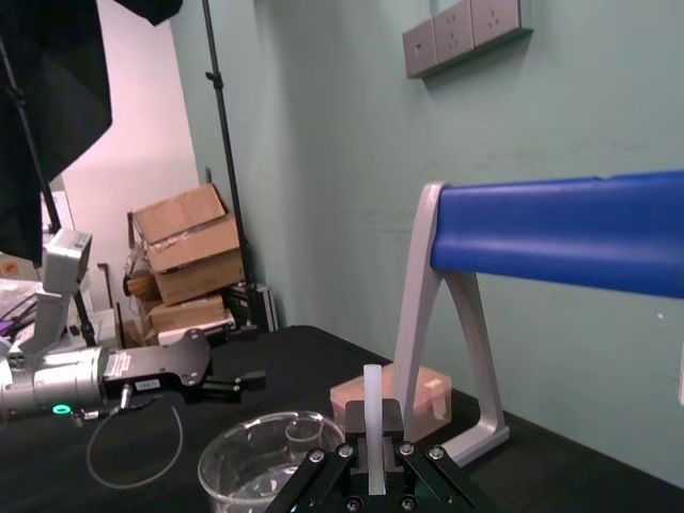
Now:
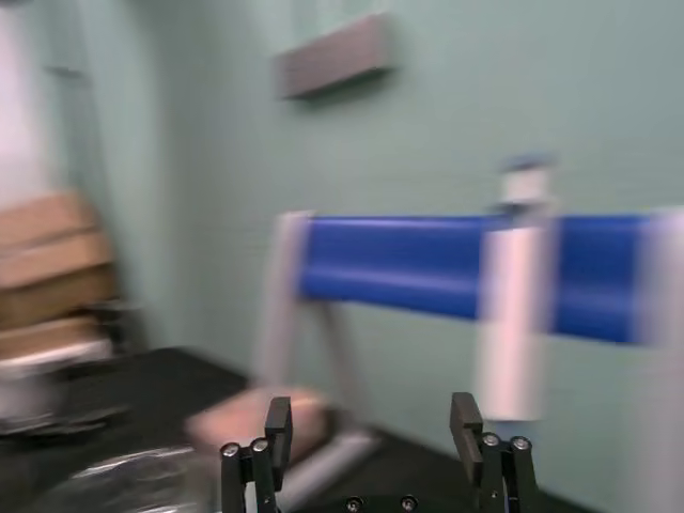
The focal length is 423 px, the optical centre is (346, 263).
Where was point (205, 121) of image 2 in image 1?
[329, 109]
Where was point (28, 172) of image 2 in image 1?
[177, 169]
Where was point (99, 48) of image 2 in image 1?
[235, 51]
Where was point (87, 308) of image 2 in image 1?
[223, 288]
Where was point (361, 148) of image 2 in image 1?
[491, 122]
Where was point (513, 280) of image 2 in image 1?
out of view
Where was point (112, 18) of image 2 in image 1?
[246, 22]
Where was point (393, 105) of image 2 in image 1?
[530, 72]
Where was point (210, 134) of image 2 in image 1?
[333, 121]
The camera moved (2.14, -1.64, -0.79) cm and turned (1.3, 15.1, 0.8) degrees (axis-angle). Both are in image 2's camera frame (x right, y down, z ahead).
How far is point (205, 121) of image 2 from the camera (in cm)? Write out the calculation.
In image 1: (329, 109)
Lens distortion: small
Without the rotation = (329, 109) rotated by (-1.3, -15.1, -0.8) degrees = (212, 114)
Shift in x = 212 − 205 = 7 px, too small to triangulate
Estimated depth ≈ 112.3 cm
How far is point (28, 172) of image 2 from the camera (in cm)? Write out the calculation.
In image 1: (177, 169)
Lens distortion: small
Without the rotation = (177, 169) rotated by (-1.3, -15.1, -0.8) degrees = (29, 168)
Shift in y = 168 − 172 = -4 px, too small to triangulate
Estimated depth ≈ 212.8 cm
